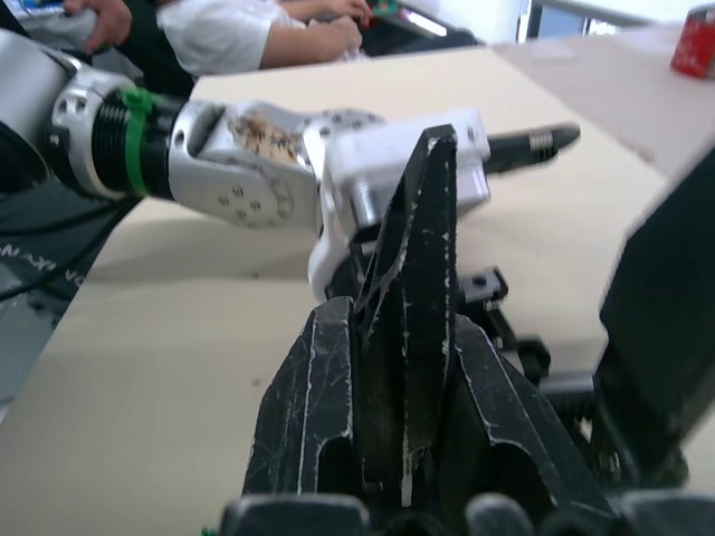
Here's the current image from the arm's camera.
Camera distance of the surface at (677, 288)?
I'd estimate 7.4 centimetres.
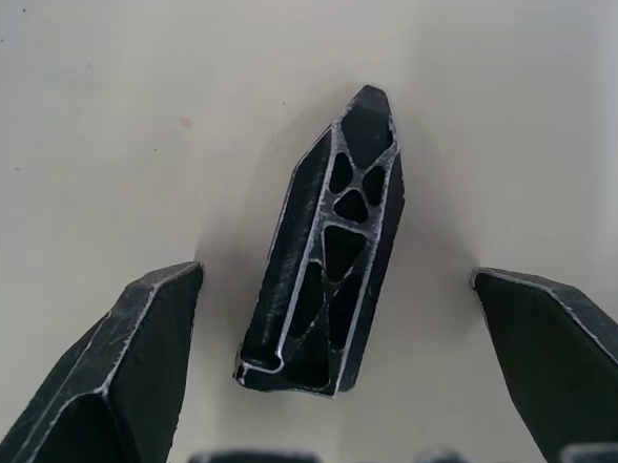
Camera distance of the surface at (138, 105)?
I'd estimate 10.6 centimetres.
